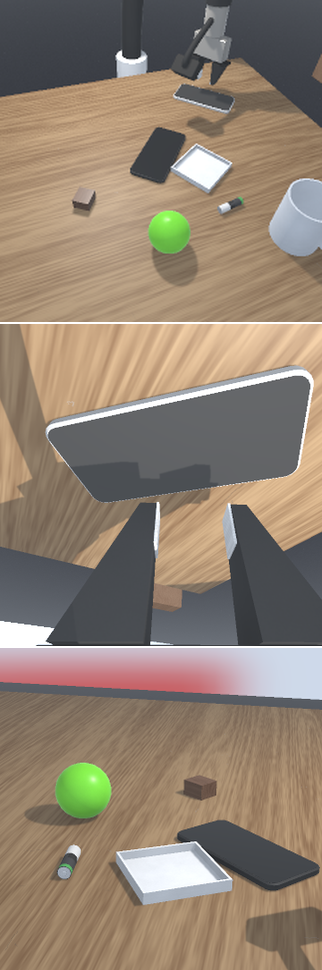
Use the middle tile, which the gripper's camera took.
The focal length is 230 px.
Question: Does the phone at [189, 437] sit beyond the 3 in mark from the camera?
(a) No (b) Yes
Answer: b

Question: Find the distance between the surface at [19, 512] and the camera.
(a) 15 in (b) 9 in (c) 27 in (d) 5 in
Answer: b

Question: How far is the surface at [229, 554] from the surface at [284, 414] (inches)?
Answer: 3 in

